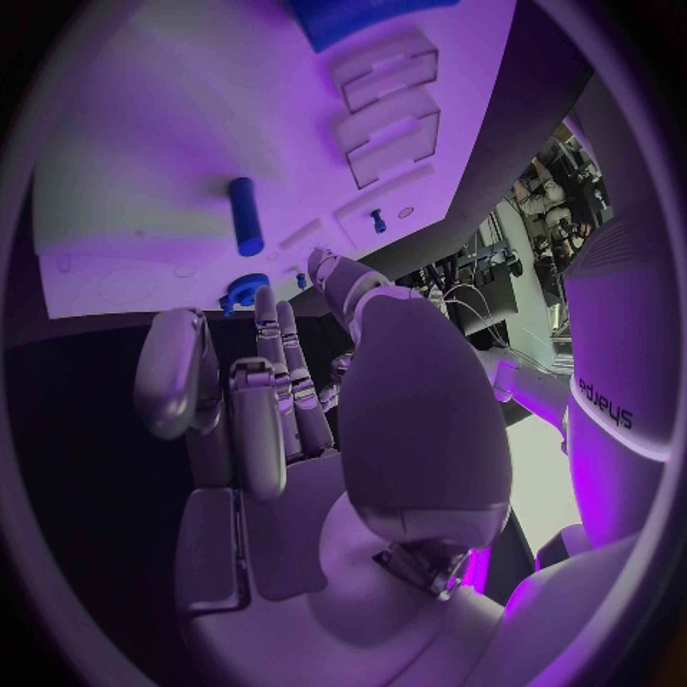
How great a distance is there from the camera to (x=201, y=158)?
73 millimetres

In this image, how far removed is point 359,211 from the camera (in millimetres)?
183

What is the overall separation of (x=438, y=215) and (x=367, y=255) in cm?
14.1

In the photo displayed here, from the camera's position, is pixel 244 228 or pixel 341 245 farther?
pixel 341 245

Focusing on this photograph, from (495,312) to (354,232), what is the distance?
59.00 inches

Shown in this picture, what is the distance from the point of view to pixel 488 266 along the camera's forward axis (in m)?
1.165

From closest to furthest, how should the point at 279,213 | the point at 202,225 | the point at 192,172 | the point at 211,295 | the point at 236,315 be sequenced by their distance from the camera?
the point at 192,172, the point at 202,225, the point at 279,213, the point at 211,295, the point at 236,315

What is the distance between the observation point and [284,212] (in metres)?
0.153

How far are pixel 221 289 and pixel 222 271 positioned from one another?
0.043 meters

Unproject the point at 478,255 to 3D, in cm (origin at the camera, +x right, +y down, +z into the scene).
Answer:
(103.7, -51.4, 114.2)

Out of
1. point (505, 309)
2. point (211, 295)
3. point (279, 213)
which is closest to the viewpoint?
point (279, 213)

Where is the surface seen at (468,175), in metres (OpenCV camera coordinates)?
(0.172, -0.176, 0.182)

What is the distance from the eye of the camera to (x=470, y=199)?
24.7 centimetres

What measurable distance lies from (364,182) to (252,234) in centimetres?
9.0

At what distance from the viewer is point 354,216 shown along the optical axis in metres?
0.191

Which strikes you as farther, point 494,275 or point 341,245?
point 494,275

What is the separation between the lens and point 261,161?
0.316 ft

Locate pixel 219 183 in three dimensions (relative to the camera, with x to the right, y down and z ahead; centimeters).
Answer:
(-7.7, -8.3, 9.6)

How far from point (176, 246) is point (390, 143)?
6.83 inches

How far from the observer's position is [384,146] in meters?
0.099

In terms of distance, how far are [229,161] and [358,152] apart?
7.9 cm

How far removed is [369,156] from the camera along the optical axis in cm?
10.4
